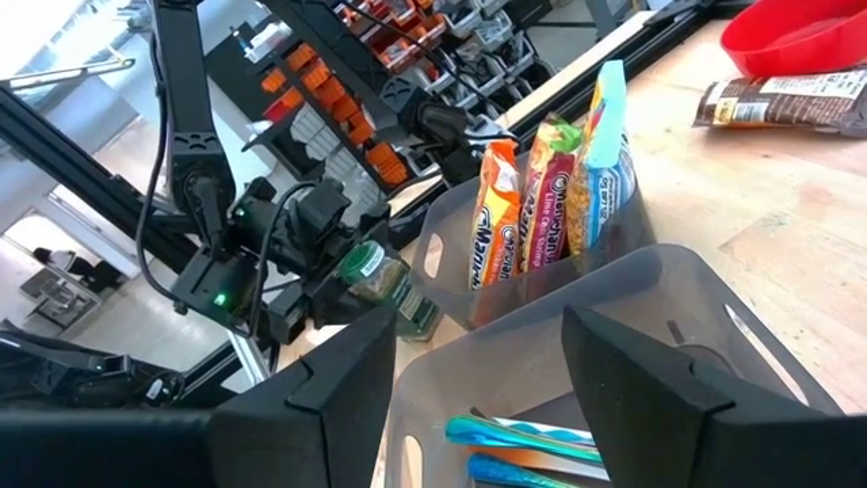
Query: From the camera's viewpoint, would 'go right of the brown packet @ 817,102' be a good hint for finding the spice jar @ 374,273?
Result: No.
Query: In a mirror-image copy of the picture, is the brown packet @ 817,102 farther left than the spice jar @ 374,273?
Result: Yes.
